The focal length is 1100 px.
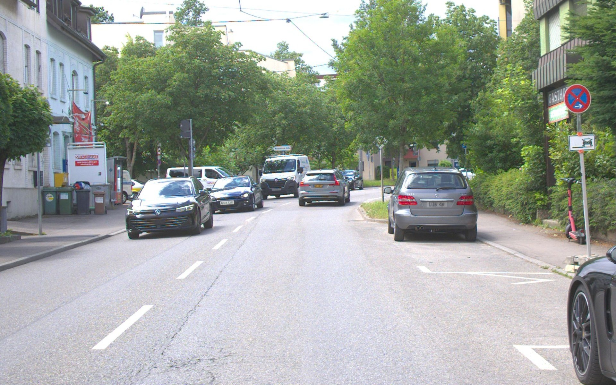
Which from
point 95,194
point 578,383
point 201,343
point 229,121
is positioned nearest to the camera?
point 578,383

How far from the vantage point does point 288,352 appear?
9.07 metres

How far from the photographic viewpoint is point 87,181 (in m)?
42.7

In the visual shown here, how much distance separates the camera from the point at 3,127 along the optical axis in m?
23.2

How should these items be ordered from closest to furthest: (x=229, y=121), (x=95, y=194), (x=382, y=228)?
1. (x=382, y=228)
2. (x=95, y=194)
3. (x=229, y=121)

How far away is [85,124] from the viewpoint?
4954 centimetres

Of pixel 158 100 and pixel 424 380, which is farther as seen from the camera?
pixel 158 100

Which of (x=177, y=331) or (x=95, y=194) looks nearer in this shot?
(x=177, y=331)

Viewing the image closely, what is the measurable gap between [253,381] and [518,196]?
71.8 feet

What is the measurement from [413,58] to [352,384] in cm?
2819

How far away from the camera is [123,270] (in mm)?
17102

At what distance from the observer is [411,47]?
3375cm

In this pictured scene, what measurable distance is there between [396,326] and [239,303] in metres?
2.42

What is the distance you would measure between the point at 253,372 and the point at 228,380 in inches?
14.5

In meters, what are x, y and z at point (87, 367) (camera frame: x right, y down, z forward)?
(-1.65, 1.34, 8.31)

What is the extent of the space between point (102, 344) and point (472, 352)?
3171 mm

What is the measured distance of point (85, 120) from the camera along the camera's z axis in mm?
49561

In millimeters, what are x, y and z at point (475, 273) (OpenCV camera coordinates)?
(2418, 1210, 15682)

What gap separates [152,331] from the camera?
10.1 meters

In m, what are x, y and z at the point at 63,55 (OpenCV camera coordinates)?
(-10.12, -5.51, 45.90)

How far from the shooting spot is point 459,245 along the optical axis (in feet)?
70.4

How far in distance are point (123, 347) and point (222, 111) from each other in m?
47.5

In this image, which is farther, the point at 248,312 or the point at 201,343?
the point at 248,312
